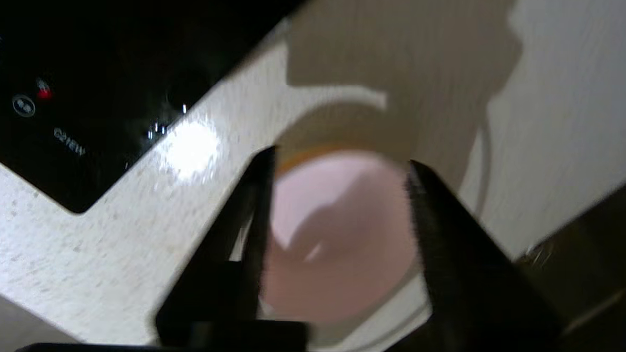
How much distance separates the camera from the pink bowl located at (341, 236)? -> 286 millimeters
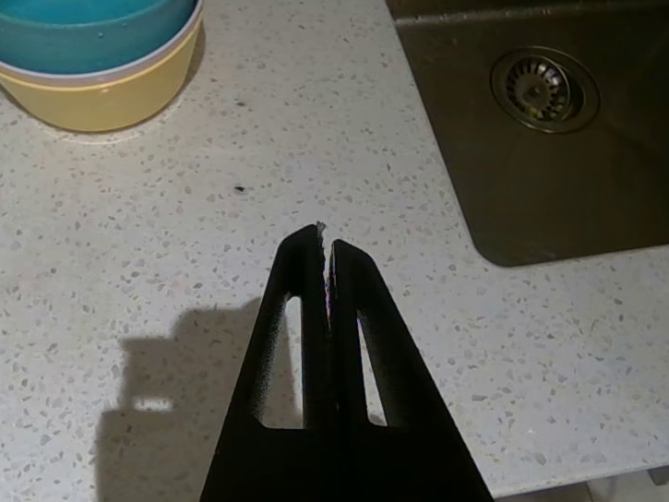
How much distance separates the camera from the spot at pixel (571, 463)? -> 265 millimeters
